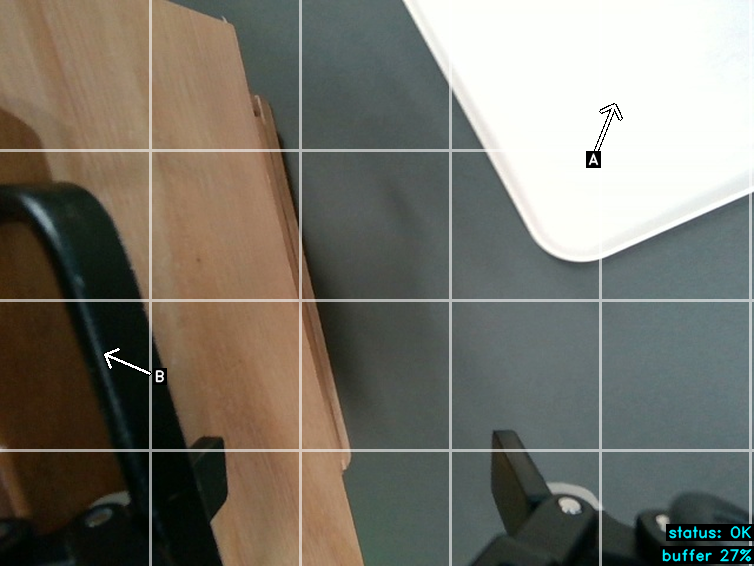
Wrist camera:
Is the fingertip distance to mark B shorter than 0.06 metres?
no
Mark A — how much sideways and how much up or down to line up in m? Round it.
right by 0.15 metres and up by 0.14 metres
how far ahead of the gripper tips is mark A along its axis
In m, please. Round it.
about 0.14 metres
